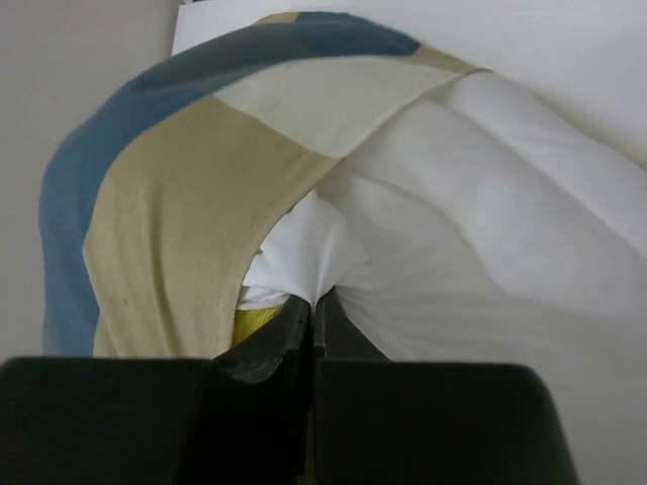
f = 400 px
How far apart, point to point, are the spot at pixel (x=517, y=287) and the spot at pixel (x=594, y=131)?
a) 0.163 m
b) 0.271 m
a
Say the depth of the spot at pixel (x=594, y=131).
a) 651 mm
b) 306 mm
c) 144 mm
b
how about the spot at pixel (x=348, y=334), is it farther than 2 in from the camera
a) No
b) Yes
b
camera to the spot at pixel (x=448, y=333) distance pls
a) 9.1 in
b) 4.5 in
a
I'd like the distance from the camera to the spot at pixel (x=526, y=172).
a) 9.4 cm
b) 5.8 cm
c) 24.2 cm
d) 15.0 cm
c
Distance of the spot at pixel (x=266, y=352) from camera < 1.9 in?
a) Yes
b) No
b
